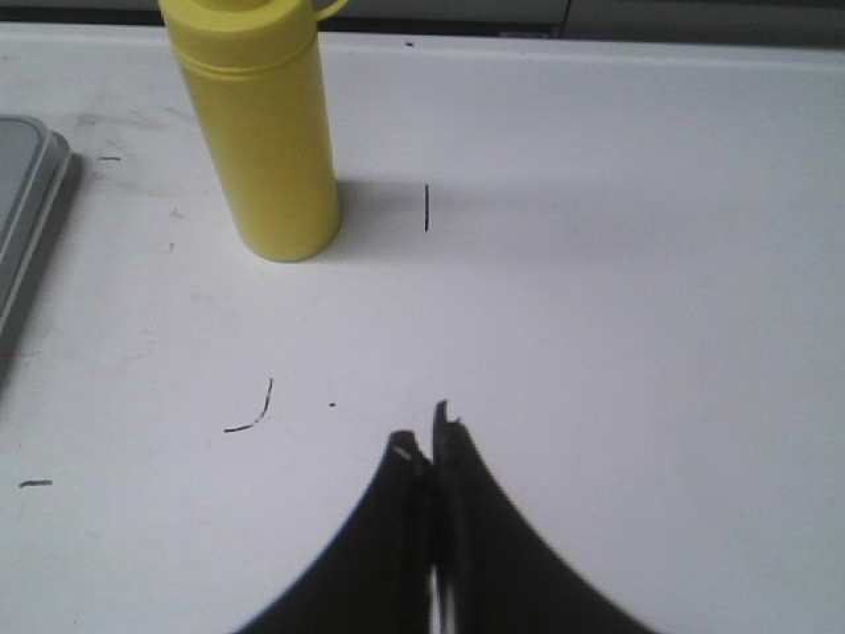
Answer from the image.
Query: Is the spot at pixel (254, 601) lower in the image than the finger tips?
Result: yes
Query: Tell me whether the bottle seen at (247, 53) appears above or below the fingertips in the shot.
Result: above
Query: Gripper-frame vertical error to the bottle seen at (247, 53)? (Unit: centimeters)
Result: 7.2 cm up
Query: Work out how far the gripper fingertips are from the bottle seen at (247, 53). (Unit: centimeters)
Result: around 20.9 cm
